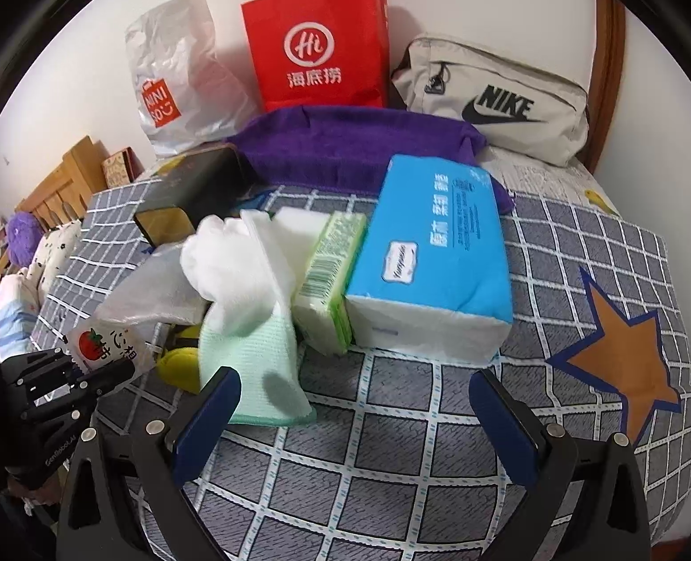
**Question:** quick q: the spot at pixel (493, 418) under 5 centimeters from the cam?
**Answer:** No

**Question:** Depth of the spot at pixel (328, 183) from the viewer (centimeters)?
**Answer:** Roughly 27.7 centimeters

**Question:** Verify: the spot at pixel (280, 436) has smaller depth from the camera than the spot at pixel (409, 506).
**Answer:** No

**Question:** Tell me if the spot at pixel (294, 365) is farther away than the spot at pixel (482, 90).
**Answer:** No

